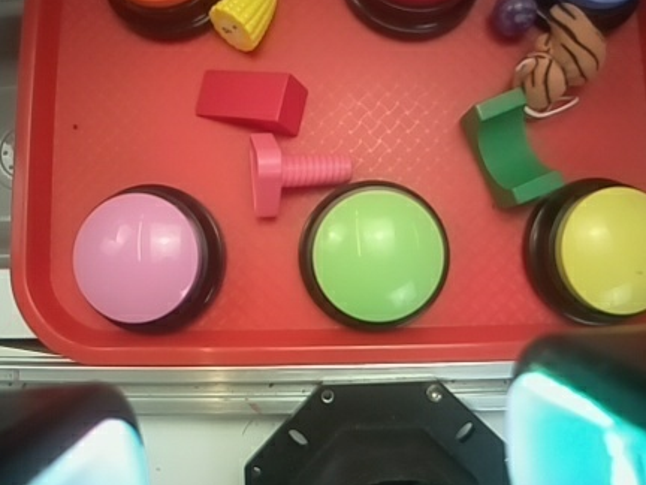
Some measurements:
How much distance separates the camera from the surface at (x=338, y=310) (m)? 0.283 m
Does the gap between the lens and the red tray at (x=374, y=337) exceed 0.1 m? Yes
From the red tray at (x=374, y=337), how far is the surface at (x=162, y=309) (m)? 0.124 m
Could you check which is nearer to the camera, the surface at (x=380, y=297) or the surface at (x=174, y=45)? The surface at (x=380, y=297)
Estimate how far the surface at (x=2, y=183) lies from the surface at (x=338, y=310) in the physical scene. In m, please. 0.233 m
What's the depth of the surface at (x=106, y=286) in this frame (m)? 0.274 m
